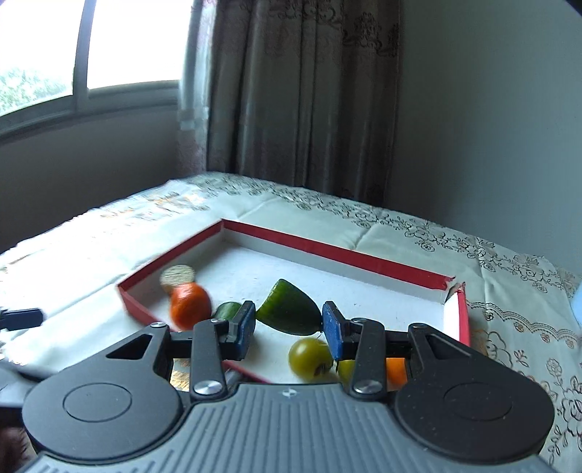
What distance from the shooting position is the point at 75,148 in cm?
64.3

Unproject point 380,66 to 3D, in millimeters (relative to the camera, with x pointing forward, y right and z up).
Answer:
(961, 402, 768)

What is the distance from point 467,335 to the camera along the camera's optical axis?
19.3cm

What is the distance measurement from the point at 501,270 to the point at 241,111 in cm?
74.4

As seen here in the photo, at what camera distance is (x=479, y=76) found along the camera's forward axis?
701mm

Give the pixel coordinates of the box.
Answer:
(327, 251)

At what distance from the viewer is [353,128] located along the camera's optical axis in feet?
3.43

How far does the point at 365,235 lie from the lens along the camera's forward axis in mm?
425

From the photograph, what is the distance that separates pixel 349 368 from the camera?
184 millimetres

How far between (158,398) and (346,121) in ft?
3.74

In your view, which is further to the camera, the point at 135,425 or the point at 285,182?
the point at 285,182

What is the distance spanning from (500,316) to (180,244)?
1.342ft

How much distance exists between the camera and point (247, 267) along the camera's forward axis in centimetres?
32.7

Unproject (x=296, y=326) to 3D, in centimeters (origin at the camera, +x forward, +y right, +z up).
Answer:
(14.0, 0.4, -4.5)

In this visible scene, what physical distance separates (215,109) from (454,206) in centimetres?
95.3

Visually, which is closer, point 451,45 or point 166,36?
point 166,36

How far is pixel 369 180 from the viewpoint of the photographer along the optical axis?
120.6cm

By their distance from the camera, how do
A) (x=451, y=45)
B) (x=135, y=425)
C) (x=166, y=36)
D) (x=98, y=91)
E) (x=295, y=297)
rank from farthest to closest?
(x=451, y=45)
(x=166, y=36)
(x=98, y=91)
(x=295, y=297)
(x=135, y=425)
